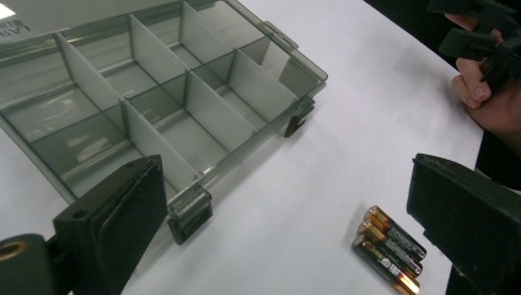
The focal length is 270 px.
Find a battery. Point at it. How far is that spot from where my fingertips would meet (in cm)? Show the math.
Where the fingertips would meet: at (283, 165), depth ≈ 11.4 cm
Battery: at (382, 221), depth ≈ 20.4 cm
Forward = object depth - fingertip depth = 20.4 - 11.4 = 9.0 cm
Right of the fingertips ≈ 8.4 cm
Down from the fingertips ≈ 5.0 cm
Straight-line distance = sqrt(forward^2 + right^2 + down^2) = sqrt(9.0^2 + 8.4^2 + 5.0^2) = 13.3 cm
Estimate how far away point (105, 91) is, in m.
0.159
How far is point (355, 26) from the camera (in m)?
0.389
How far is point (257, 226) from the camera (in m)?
0.182
